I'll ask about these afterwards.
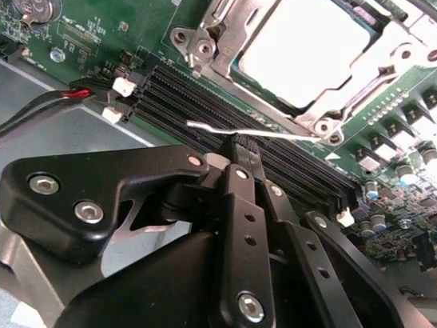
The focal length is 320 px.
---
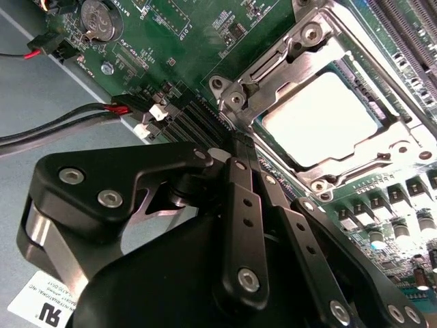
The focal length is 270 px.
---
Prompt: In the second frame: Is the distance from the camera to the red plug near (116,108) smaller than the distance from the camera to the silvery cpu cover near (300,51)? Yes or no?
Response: No.

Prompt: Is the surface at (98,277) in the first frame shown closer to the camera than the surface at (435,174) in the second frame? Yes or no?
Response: Yes.

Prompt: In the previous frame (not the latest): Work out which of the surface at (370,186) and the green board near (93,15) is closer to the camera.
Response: The green board near (93,15).

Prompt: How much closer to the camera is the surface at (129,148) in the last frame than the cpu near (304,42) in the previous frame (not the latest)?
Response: 34mm.

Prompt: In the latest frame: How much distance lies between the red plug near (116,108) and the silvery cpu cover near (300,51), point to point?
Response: 96mm.

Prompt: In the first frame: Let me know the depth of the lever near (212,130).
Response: 176mm.

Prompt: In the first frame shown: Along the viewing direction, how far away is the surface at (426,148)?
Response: 162mm.

